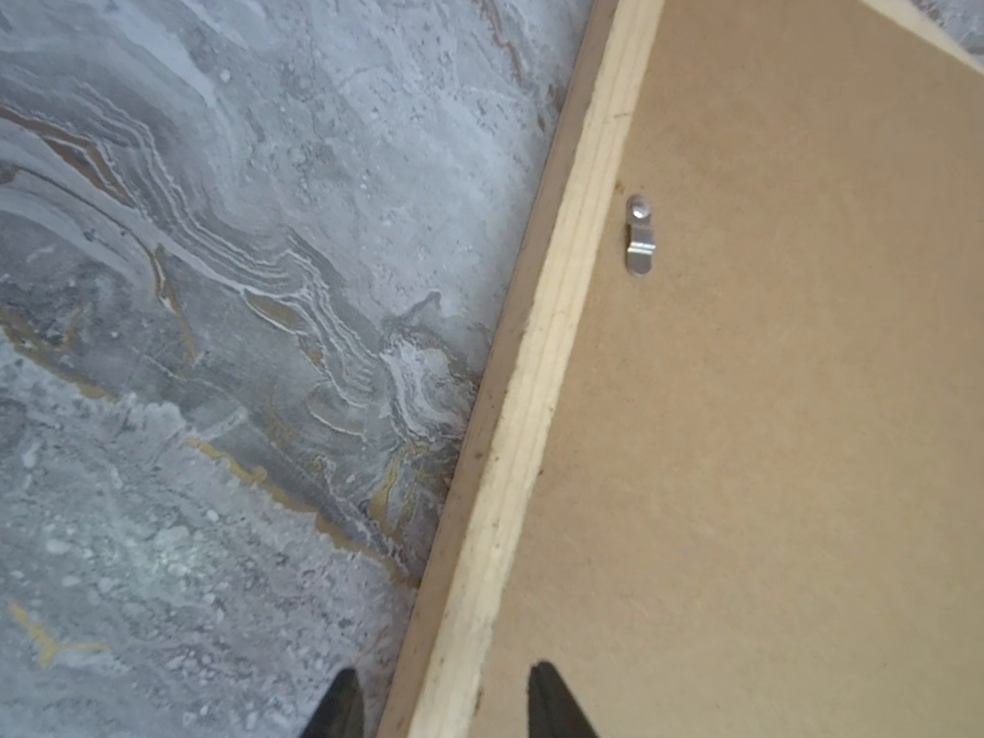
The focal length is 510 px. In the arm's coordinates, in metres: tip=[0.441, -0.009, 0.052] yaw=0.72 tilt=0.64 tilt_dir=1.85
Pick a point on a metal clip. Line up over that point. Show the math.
Metal clip: at (636, 212)
Where the gripper would land: (391, 630)
Offset right in the picture ~ 0.071 m
Offset up in the picture ~ 0.112 m
Picture right, in the arm's axes = (cos(yaw), sin(yaw)) = (cos(0.72), sin(0.72)) = (0.752, 0.659)
Picture up, in the arm's axes = (-sin(yaw), cos(yaw)) = (-0.659, 0.752)
Move = offset right * picture right + offset up * picture up = 0.071 * (0.752, 0.659) + 0.112 * (-0.659, 0.752) = (-0.020, 0.131) m
New position = tip + move = (0.441, -0.009) + (-0.020, 0.131) = (0.421, 0.122) m
Length of the move = sqrt((-0.020)**2 + 0.131**2) = 0.133 m
Lined up to begin with (within 0.02 m)? 0.133 >= 0.02, so no
